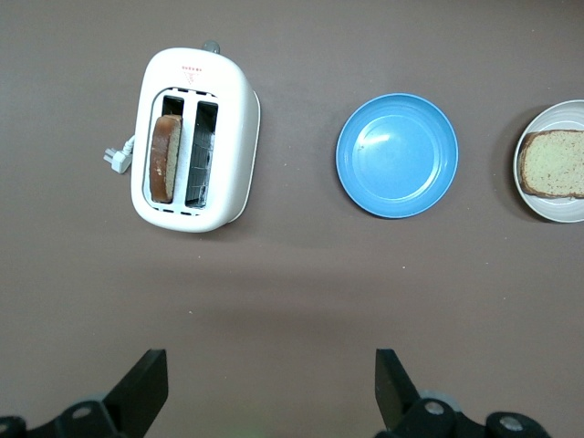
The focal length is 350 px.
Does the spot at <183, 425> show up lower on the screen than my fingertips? Yes.
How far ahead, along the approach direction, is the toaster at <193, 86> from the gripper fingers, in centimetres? 27.3 cm.
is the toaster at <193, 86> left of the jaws Yes.
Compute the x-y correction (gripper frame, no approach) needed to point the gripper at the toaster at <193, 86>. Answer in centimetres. Left by 11.1 cm; up by 20.2 cm.
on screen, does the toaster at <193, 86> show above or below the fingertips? Above.
